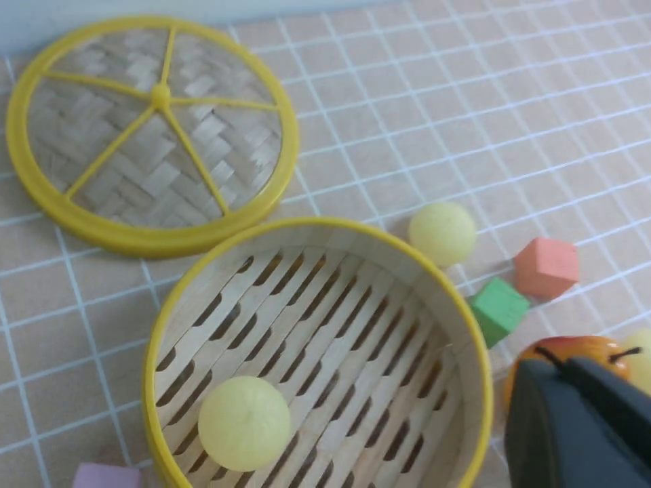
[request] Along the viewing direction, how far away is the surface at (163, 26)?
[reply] 53.3 cm
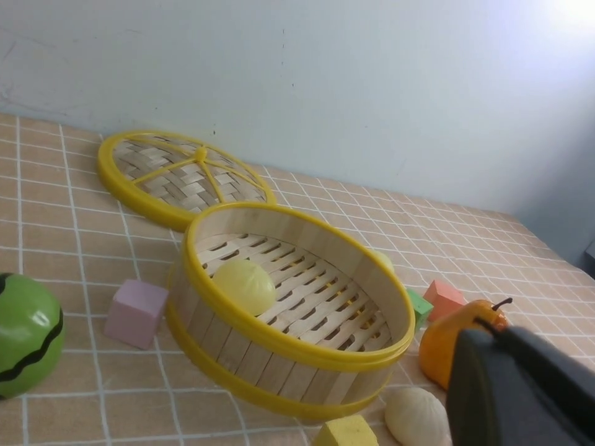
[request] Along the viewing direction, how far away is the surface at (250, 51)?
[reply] 75.7 cm
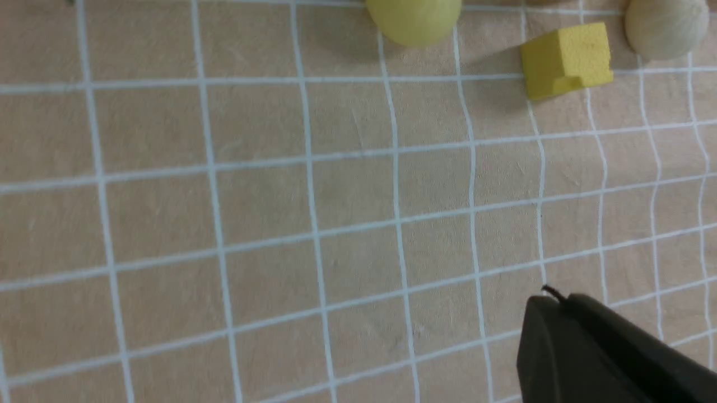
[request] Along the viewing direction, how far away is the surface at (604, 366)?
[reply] 8.9 cm
